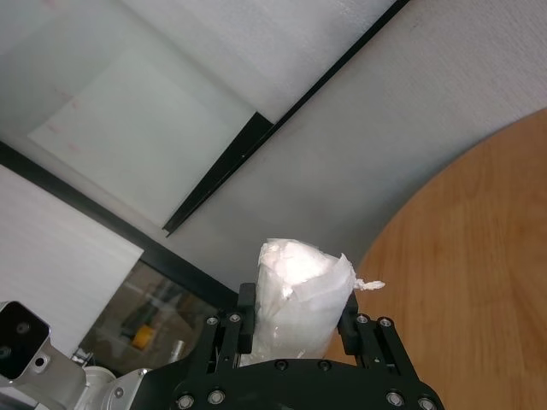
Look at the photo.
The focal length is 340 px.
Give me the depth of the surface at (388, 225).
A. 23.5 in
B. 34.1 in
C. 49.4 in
A
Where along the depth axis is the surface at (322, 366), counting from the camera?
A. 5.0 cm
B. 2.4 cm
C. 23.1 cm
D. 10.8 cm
D
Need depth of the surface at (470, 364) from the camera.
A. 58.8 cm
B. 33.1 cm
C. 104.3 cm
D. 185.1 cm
B
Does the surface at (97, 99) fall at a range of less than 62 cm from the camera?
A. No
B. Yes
A
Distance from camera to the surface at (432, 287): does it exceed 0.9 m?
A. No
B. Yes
A
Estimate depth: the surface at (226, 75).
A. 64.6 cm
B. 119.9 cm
A
